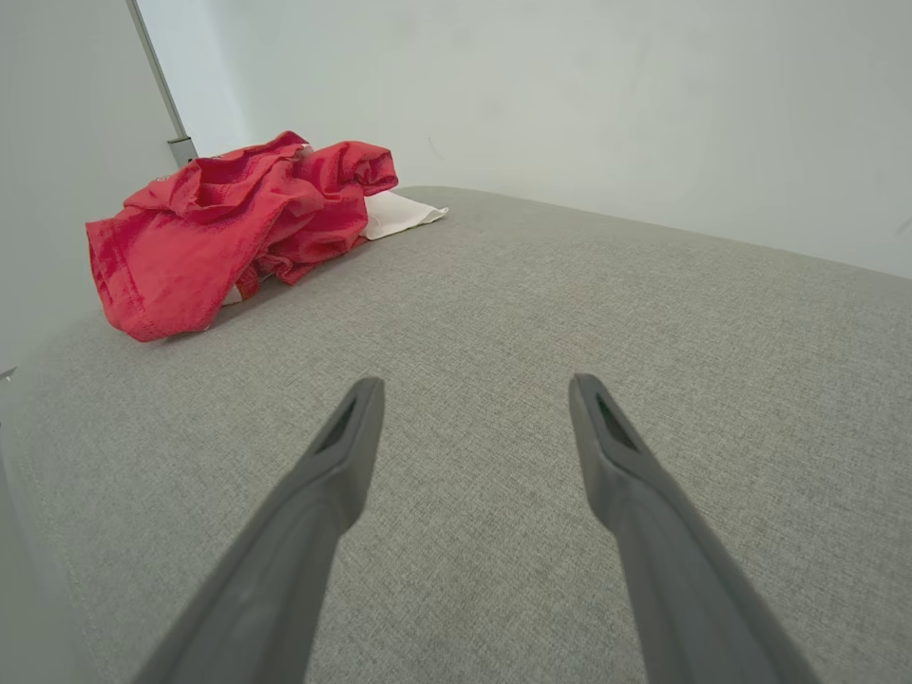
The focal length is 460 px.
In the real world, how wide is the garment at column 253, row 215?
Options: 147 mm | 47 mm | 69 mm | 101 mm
101 mm
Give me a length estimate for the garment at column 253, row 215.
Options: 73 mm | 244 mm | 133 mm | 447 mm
244 mm
